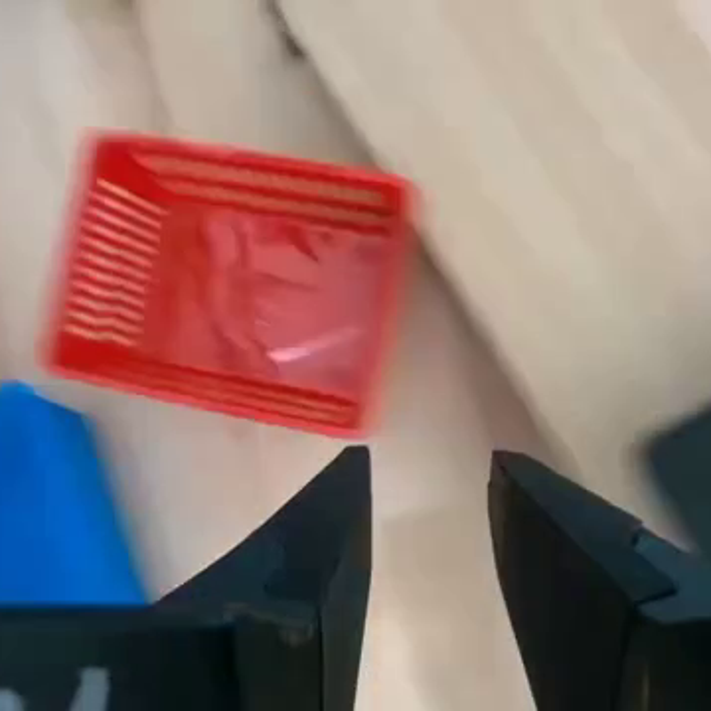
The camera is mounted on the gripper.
<question>Is the left half of the image free of the part of the red basket at (237, 249)?</question>
<answer>no</answer>
<question>With pixel columns counted from the left edge, is the red basket at (237, 249)'s column minus the centre column positive or negative?</question>
<answer>negative</answer>
